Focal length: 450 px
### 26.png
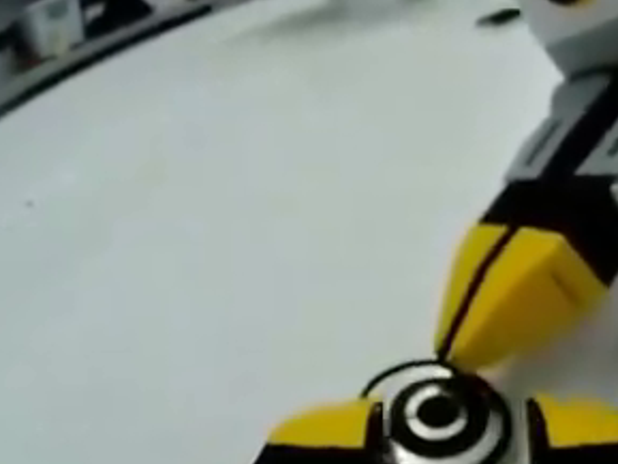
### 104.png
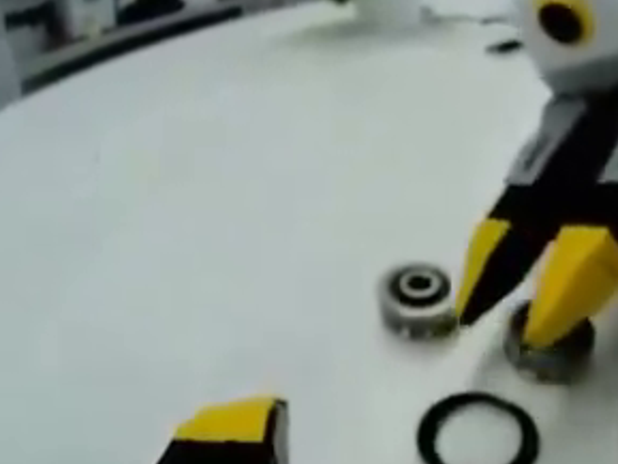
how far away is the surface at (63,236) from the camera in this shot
35.3 centimetres.

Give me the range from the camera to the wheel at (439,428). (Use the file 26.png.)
12.6 centimetres.

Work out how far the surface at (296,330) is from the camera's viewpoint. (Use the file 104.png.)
23.6 centimetres.

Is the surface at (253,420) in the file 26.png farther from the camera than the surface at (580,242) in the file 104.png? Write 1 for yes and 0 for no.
1

